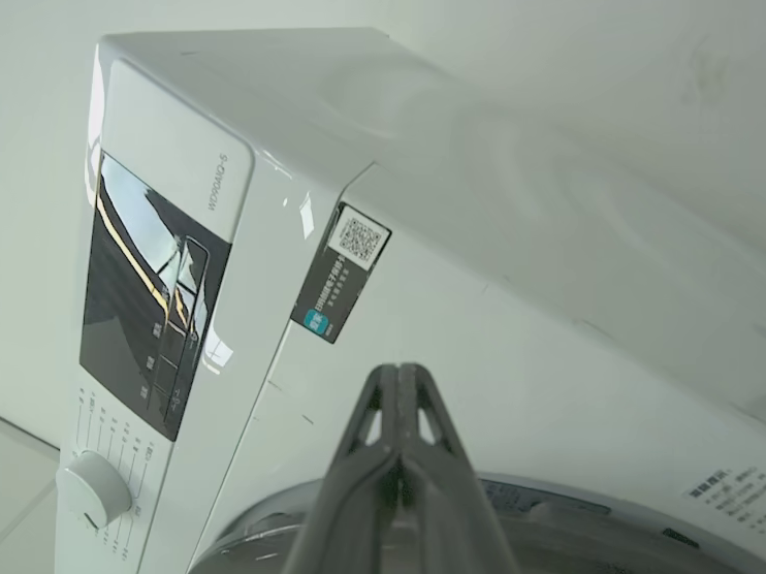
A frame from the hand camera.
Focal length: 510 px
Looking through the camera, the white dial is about 37.1 cm away.
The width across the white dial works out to 5.3 cm.
